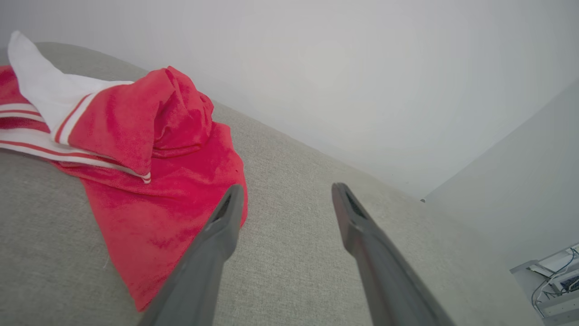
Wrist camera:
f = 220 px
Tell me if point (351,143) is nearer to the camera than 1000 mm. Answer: yes
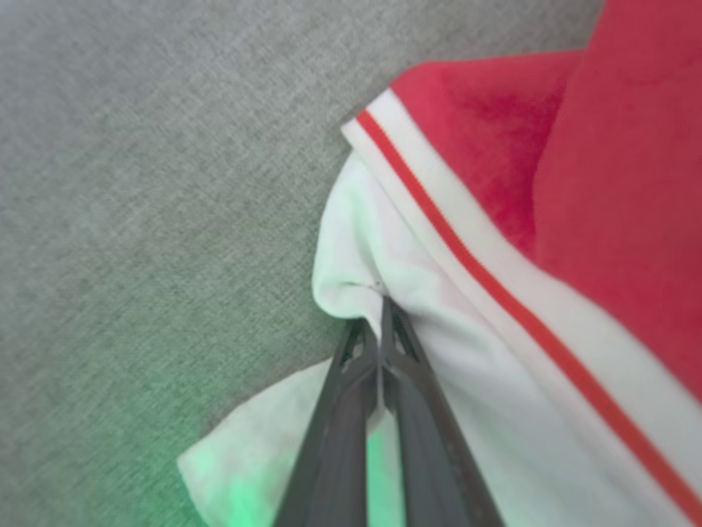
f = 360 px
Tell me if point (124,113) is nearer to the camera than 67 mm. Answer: no
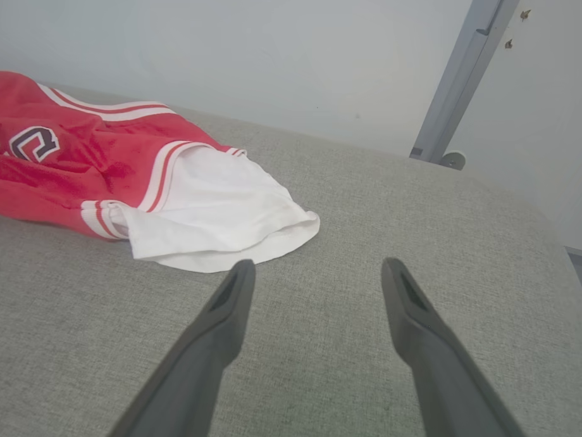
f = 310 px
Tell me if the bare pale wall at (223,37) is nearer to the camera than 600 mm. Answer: yes
